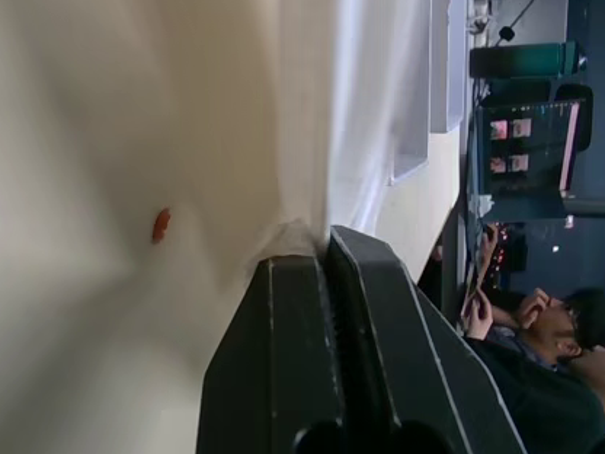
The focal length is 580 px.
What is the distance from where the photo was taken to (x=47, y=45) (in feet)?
0.24

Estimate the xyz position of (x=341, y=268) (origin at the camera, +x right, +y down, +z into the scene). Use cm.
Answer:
(0.5, 0.6, 7.9)

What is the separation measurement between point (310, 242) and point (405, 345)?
1.22 inches

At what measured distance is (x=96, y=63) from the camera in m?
0.08

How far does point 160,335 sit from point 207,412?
42 millimetres

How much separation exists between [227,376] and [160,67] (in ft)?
0.18

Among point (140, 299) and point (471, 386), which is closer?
point (471, 386)

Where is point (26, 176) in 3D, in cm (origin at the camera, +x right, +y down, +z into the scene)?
(-3.7, -0.7, 7.4)

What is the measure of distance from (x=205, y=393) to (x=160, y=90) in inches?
2.13

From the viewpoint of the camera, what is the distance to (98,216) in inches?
3.32

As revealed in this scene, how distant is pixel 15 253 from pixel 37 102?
0.02 meters

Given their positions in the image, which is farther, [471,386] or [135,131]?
[135,131]

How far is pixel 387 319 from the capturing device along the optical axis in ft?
0.22

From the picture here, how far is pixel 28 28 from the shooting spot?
2.82 inches

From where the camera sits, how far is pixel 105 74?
84mm

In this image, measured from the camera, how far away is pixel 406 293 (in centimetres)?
7.2

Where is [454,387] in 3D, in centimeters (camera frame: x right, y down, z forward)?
(1.6, 1.7, 6.3)

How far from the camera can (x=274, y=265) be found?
7.4cm

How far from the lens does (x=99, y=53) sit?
82 millimetres

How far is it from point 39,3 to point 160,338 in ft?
0.19
